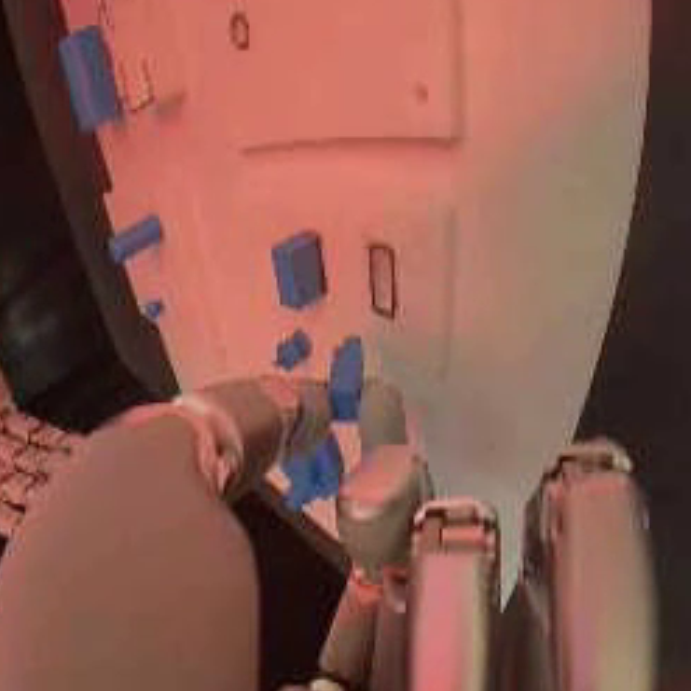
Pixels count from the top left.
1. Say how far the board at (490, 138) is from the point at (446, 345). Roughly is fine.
60 mm
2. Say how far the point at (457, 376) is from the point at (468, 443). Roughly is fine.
26 mm
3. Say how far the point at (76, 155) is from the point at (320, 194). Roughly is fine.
391 mm
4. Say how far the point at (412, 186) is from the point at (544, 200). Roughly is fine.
43 mm
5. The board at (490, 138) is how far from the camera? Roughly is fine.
105 mm
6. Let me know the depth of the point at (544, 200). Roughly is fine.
101 mm
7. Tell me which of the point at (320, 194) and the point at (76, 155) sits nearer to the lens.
the point at (320, 194)
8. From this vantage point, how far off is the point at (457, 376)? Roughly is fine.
144 mm
